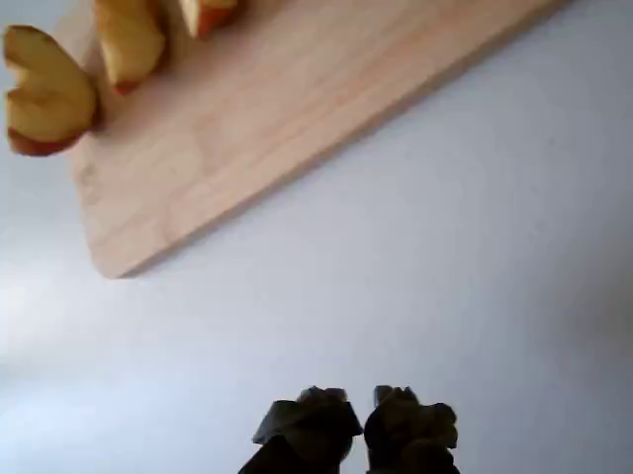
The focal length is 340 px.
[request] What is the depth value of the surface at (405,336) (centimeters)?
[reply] It's roughly 12.6 centimeters from the lens.
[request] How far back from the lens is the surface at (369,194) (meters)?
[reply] I'd estimate 0.134 meters.
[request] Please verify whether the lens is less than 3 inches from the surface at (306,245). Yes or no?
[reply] no
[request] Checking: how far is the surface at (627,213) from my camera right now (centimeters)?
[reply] Roughly 9.8 centimeters.
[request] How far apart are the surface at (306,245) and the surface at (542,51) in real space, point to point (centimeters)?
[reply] Estimated: 10.3 centimeters.
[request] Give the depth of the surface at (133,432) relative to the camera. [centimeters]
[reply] About 19.1 centimeters from the camera.
